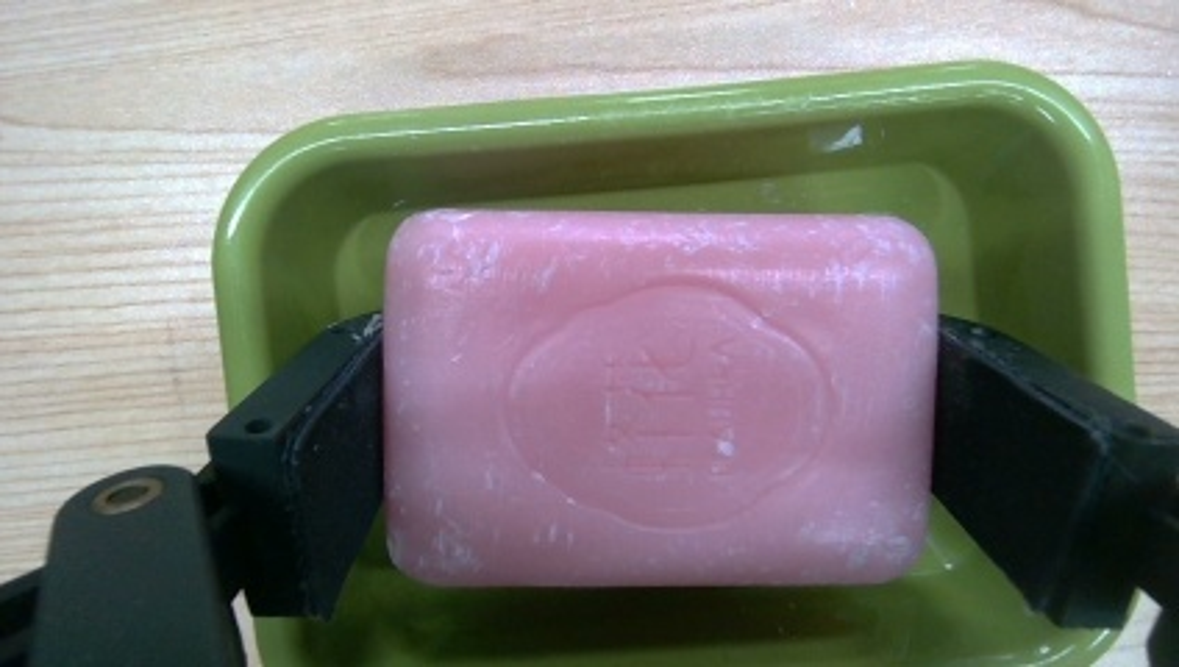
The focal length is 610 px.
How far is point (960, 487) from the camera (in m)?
0.08
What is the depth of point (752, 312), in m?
0.07
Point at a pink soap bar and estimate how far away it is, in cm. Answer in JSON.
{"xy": [654, 398], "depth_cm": 7.3}
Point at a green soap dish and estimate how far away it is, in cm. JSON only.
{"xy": [1027, 179], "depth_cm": 9.1}
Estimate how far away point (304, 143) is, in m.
0.08
